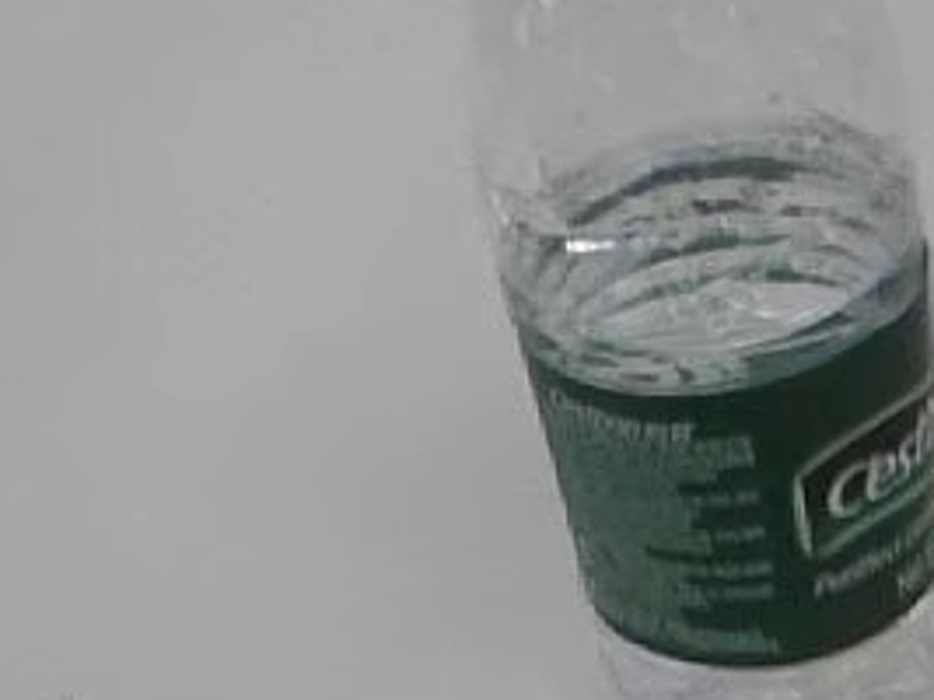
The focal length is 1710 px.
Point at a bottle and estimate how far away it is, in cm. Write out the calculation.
Location: (743, 330)
Endpoints: (492, 218), (906, 149)
Apparent size = sqrt((906 - 492)**2 + (218 - 149)**2) = 420 px
Actual size ~ 5.7 cm
Depth = focal length * actual size / apparent size = 1710 * 5.7 / 420 = 23.2 cm
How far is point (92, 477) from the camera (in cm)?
37.4
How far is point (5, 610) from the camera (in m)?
0.345
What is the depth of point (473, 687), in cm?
30.1
